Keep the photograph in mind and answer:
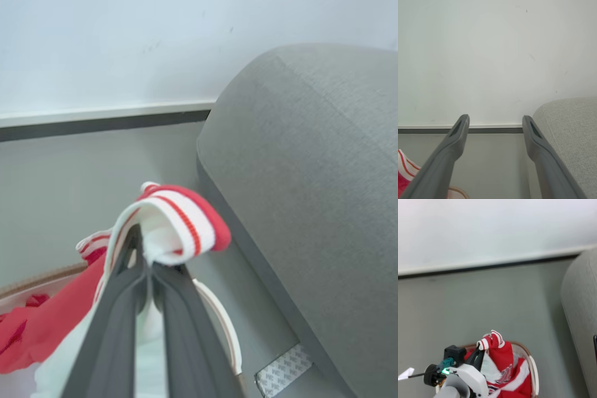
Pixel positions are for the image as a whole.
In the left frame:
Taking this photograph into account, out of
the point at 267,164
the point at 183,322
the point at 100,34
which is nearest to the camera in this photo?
the point at 183,322

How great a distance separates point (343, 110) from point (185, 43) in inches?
15.46

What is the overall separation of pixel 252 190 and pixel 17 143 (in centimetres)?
51.6

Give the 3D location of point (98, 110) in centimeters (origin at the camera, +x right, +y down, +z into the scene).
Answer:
(-23.6, -21.1, 61.5)

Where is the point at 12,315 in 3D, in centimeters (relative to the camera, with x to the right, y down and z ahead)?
(-20.4, 12.9, 25.7)

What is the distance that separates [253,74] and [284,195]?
0.653 ft

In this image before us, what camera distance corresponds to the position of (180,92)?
0.725 m

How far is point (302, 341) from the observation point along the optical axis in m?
0.481

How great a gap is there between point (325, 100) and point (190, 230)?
0.383 metres

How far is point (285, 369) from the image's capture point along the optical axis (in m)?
0.493

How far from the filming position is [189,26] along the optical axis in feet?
1.945

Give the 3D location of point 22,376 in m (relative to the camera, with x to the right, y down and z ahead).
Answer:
(-0.209, 0.215, 0.275)

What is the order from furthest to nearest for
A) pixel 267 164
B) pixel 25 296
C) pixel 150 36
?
pixel 150 36
pixel 267 164
pixel 25 296

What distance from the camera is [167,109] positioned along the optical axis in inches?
28.98

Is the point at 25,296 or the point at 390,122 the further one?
the point at 390,122

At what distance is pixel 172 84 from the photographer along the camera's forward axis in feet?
2.267

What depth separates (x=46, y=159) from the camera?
0.559 meters

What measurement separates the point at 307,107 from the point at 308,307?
288 millimetres

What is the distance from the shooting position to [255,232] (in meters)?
0.486

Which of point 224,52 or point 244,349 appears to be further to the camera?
point 224,52

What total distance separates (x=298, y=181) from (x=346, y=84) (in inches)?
5.57

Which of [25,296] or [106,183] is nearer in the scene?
[25,296]

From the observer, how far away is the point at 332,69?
42.2cm
